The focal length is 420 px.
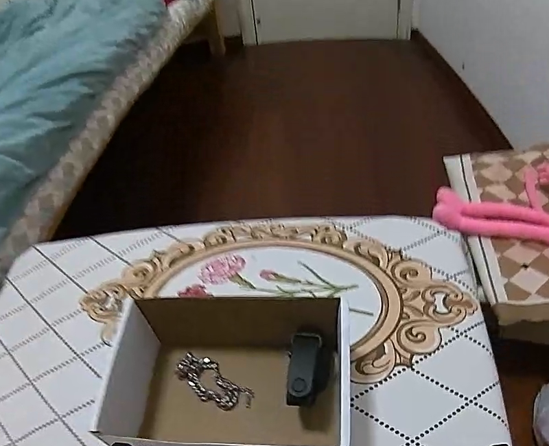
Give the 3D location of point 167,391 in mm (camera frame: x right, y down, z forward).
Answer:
(-96, 143, 341)

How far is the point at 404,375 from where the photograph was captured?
1.075ft

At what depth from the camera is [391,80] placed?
1.805m

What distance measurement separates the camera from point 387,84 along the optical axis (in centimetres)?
176.9

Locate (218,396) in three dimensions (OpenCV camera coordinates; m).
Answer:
(-0.048, 0.142, 0.328)

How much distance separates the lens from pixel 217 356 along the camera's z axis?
1.182 feet

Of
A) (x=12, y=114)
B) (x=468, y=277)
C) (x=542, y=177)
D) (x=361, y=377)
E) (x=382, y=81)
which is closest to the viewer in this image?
(x=361, y=377)

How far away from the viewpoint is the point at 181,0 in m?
1.497

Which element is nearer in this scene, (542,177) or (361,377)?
(361,377)

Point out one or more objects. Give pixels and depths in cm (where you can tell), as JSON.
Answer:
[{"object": "black band", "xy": [307, 371]}, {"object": "pink plush toy", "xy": [539, 203], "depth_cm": 78.4}, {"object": "silver chain bracelet", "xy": [213, 383]}]

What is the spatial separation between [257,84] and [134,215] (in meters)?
0.924

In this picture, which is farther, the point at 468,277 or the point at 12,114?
the point at 12,114

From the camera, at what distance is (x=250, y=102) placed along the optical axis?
67.89 inches

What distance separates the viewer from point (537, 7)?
92.1 centimetres

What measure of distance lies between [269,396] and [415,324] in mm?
149

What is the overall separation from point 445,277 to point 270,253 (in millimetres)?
183

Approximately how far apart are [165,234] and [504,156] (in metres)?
0.795

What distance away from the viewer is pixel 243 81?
189.6 cm
